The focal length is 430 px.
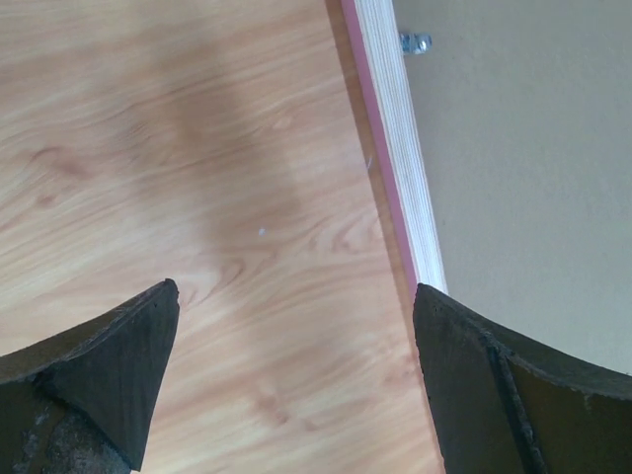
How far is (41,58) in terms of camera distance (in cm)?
17.2

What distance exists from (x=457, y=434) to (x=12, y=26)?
216 mm

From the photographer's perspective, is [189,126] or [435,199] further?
[435,199]

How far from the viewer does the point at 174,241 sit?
0.212 m

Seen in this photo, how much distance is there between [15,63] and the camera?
171mm

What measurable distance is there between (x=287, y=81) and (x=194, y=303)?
0.124 m

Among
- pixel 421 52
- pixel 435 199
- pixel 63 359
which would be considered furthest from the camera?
pixel 435 199

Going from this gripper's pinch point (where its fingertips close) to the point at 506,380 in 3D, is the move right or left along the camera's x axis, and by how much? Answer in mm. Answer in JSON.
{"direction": "right", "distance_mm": 45}

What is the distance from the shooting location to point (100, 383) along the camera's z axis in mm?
87

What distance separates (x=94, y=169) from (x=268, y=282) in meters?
0.102

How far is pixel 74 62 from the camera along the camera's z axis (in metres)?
0.175

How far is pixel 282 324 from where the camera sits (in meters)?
0.242

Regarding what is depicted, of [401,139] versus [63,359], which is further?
[401,139]

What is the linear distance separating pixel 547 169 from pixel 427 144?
0.072m

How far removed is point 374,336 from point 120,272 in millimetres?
148

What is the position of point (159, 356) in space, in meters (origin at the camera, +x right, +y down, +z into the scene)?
(-0.047, 0.036, 0.126)

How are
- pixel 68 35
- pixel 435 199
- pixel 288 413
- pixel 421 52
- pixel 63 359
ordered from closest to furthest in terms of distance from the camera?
1. pixel 63 359
2. pixel 68 35
3. pixel 421 52
4. pixel 435 199
5. pixel 288 413

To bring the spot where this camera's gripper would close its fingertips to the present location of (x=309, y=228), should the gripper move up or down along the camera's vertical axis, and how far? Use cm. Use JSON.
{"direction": "up", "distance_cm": 2.3}

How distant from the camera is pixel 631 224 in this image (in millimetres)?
260

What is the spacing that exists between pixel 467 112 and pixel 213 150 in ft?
0.415

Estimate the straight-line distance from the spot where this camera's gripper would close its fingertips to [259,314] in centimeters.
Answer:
9.4

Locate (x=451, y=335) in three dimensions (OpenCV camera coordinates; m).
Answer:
(0.036, 0.026, 0.113)

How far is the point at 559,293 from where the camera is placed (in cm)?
27.0

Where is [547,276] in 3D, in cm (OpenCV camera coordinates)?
(14.0, 2.4, 26.2)

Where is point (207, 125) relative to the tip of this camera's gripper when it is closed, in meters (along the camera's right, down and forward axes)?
(-0.042, -0.070, 0.046)

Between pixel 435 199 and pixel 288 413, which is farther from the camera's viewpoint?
pixel 288 413

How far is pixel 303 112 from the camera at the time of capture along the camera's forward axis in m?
0.201
